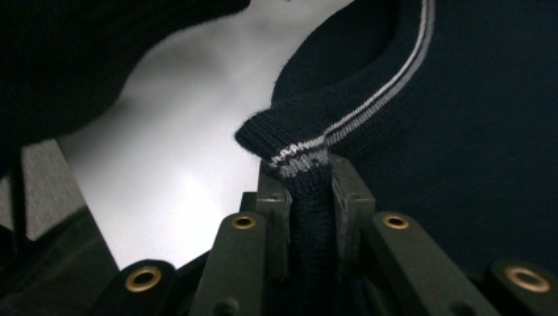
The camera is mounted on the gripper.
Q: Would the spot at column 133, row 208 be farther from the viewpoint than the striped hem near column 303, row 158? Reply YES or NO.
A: YES
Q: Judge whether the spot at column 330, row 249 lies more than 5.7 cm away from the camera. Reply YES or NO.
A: YES
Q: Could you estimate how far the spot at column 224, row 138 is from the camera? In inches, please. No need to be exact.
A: 6 in
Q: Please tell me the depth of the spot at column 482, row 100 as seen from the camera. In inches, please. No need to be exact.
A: 7 in
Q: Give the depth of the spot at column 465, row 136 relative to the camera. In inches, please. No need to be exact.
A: 7 in
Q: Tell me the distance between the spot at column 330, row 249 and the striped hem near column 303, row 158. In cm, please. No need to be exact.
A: 3 cm
